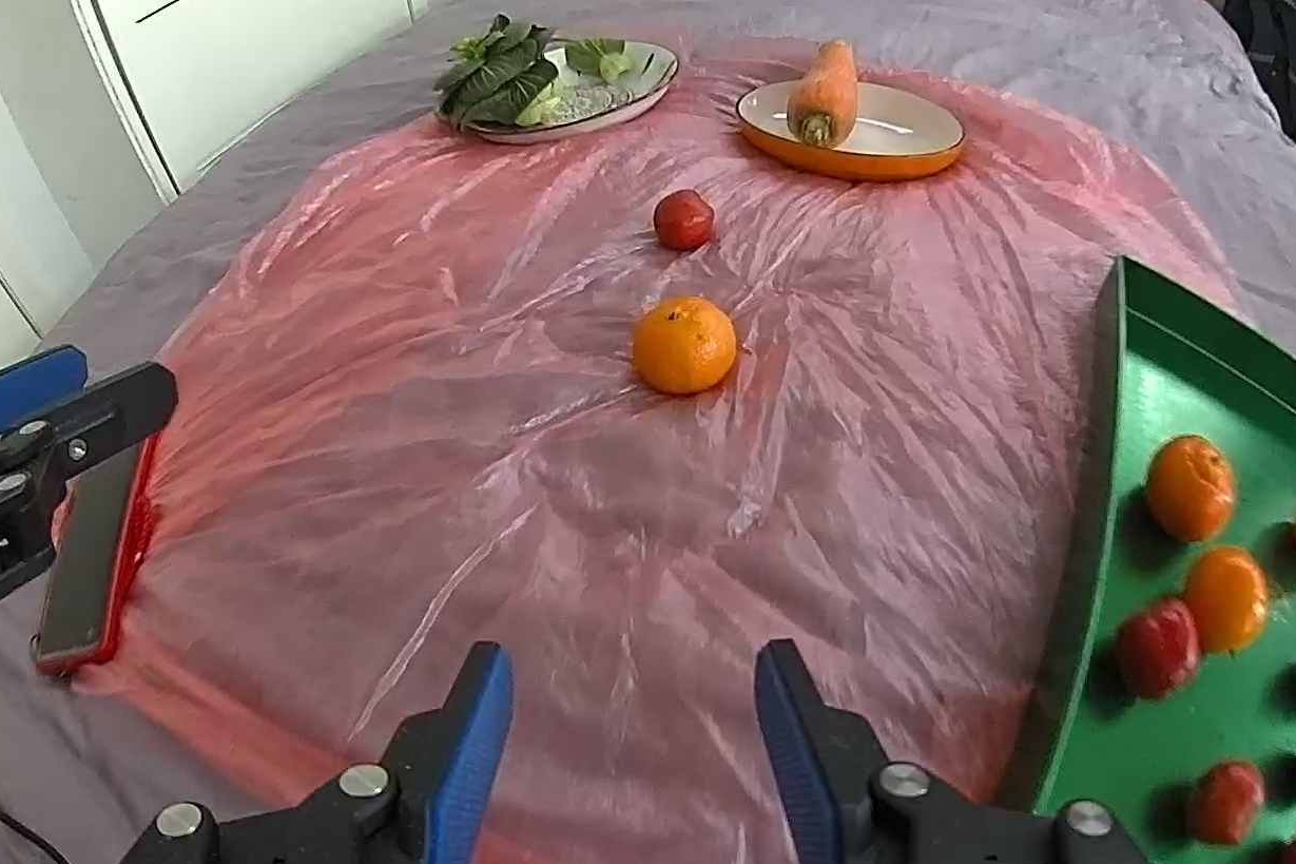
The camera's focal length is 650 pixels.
Prompt: Can I get the width of the orange at <683, 340>? In centimeters, please. Leave out the unit.
Response: 4.5

Prompt: So which is further, the phone at <110, 516> or the carrot at <824, 101>?
Response: carrot

Prompt: How far back from the lens is the orange-rimmed plate at <906, 135>? In centimeters, please. Leave out the unit.
Response: 39.9

